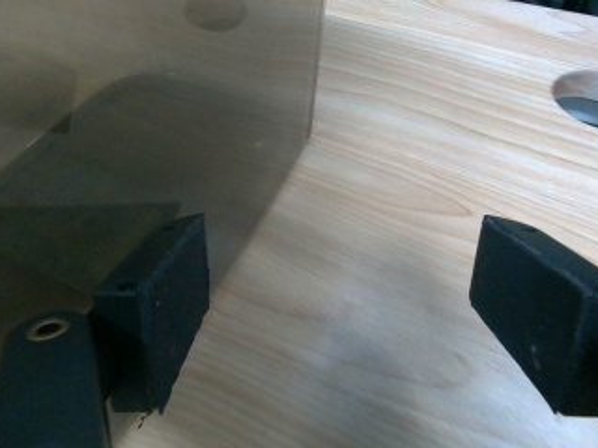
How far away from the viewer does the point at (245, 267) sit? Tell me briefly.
Somewhere near 0.153 m.
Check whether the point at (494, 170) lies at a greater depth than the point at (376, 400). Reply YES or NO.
YES.
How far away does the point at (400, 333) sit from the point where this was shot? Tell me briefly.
0.136 m or so.
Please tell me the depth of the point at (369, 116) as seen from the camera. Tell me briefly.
0.203 m from the camera.
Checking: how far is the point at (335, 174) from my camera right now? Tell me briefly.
About 0.180 m from the camera.
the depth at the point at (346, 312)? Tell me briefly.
0.141 m, roughly.
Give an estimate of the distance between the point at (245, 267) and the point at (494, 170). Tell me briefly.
Just about 0.116 m.
